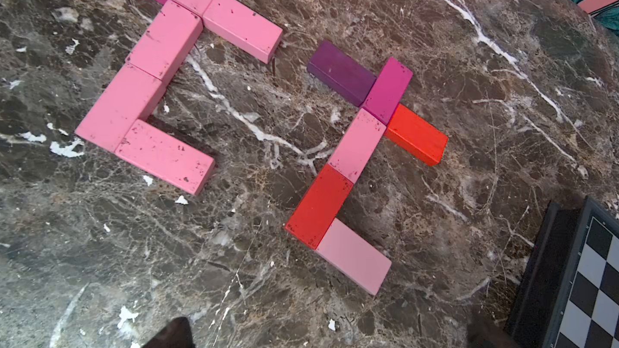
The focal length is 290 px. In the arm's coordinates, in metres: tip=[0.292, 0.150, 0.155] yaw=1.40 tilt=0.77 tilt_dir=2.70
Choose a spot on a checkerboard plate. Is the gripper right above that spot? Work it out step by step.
Checkerboard plate: at (617, 302)
Going straight down, the gripper lands at: (281, 284)
Gap right in the picture ≈ 0.312 m
Gap up in the picture ≈ -0.015 m
Picture right, in the arm's axes = (cos(yaw), sin(yaw)) = (cos(1.40), sin(1.40)) = (0.170, 0.985)
Picture up, in the arm's axes = (-sin(yaw), cos(yaw)) = (-0.985, 0.170)
Move = gap right * picture right + gap up * picture up = 0.312 * (0.170, 0.985) + (-0.015) * (-0.985, 0.170) = (0.068, 0.305) m
New position = tip + move = (0.292, 0.150) + (0.068, 0.305) = (0.360, 0.455) m
Length of the move = sqrt(0.068^2 + 0.305^2) = 0.312 m
Lined up (within 0.02 m)? 0.312 >= 0.02, so no
